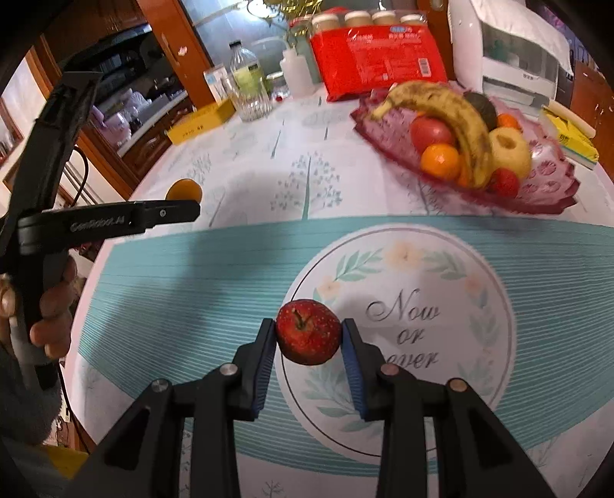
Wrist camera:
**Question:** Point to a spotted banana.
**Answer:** <453, 115>

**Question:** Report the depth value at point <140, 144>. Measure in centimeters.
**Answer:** Approx. 102.6 centimeters

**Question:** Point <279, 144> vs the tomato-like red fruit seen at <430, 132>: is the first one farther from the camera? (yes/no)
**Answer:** Yes

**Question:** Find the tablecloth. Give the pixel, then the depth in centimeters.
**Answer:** <238, 184>, 31.3 centimeters

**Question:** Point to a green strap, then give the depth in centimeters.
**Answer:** No green strap in this image

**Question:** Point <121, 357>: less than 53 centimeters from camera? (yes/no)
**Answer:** Yes

